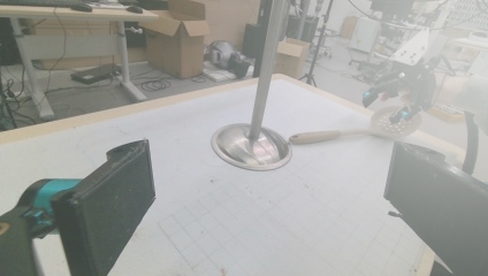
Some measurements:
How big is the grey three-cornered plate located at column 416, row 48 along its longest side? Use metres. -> 0.07
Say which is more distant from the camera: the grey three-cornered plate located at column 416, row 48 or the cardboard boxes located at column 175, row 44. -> cardboard boxes
